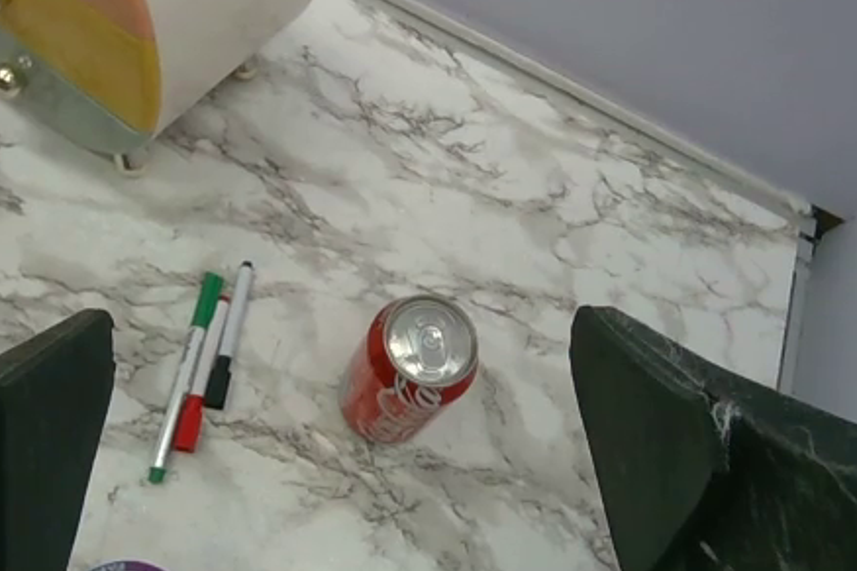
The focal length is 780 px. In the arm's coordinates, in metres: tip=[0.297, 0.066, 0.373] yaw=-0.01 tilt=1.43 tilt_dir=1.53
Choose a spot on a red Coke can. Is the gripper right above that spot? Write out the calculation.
Red Coke can: at (416, 360)
Spot straight below the gripper: (227, 568)
Offset right in the picture: about 0.086 m
Offset up in the picture: about 0.091 m
Picture right, in the arm's axes = (cos(yaw), sin(yaw)) = (cos(-0.01), sin(-0.01)) = (1.000, -0.010)
Picture up, in the arm's axes = (-sin(yaw), cos(yaw)) = (0.010, 1.000)
Move = offset right * picture right + offset up * picture up = 0.086 * (1.000, -0.010) + 0.091 * (0.010, 1.000) = (0.087, 0.090) m
Target = tip + move = (0.297, 0.066) + (0.087, 0.090) = (0.384, 0.156) m
Length of the move = sqrt(0.087^2 + 0.090^2) = 0.125 m
Lined up (within 0.02 m)? 0.125 >= 0.02, so no
